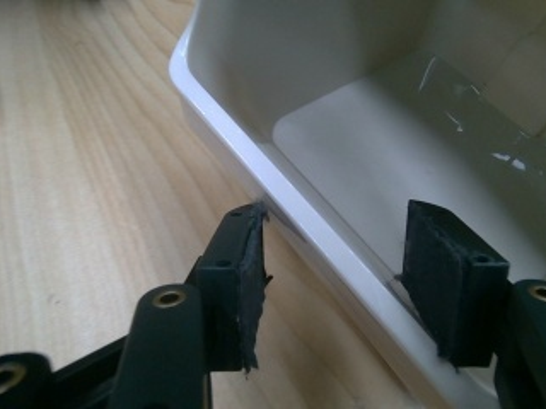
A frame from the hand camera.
Straight-line distance, the spot at pixel [127, 111] to the empty box seen at [388, 135]: 5.2 inches.
The spot at pixel [212, 176] and the spot at pixel [326, 17] are 3.5 inches apart.
Measured in 3D, the distance from the spot at pixel [43, 317] to the spot at pixel [251, 43] is 5.1 inches.
The estimated depth of the empty box seen at [388, 135] from the camera is 7.5 inches.
The spot at pixel [212, 176] is at a depth of 6.8 inches.
